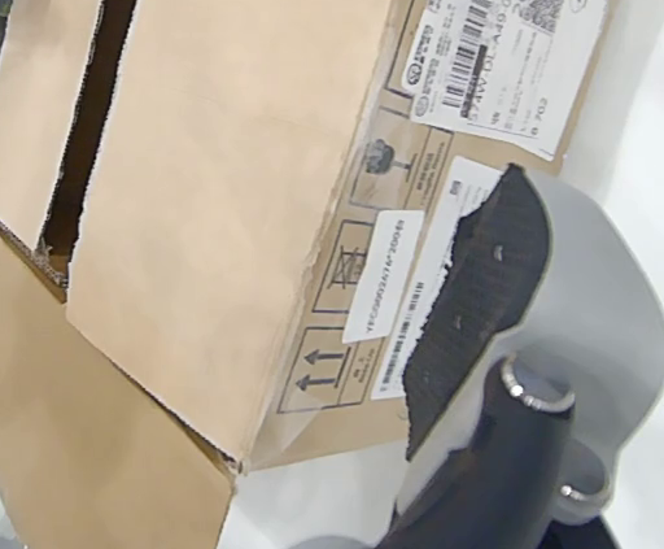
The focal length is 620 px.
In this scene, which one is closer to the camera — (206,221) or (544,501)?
(544,501)

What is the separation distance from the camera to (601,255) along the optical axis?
0.093 m

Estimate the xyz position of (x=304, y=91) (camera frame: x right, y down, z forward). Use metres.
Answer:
(-0.010, -0.060, 0.202)

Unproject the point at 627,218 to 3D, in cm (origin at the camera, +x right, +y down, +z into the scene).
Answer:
(12.6, -2.5, 30.1)

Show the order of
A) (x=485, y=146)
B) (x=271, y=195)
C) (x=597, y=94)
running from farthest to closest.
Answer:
(x=597, y=94)
(x=485, y=146)
(x=271, y=195)

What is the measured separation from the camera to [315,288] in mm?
206

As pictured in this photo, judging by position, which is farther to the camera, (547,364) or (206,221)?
(206,221)

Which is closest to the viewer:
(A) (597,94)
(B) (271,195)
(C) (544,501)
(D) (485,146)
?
(C) (544,501)

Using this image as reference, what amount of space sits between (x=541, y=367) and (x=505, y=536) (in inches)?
0.90

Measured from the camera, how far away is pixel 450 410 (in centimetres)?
8.9

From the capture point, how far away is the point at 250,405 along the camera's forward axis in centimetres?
21.6

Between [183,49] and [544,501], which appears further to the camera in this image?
[183,49]

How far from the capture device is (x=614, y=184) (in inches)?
11.97

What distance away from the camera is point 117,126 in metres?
0.256

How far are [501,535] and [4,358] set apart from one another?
1.068 ft

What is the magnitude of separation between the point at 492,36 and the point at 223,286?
0.130 m

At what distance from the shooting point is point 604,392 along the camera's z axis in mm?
88

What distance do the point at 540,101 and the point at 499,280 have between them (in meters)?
0.198

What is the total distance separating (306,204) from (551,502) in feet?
0.449

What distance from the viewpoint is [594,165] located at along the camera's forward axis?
308mm

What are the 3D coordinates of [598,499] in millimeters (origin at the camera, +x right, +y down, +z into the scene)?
(31, 26, 86)

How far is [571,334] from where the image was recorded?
3.44 inches

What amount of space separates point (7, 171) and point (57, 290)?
99 millimetres
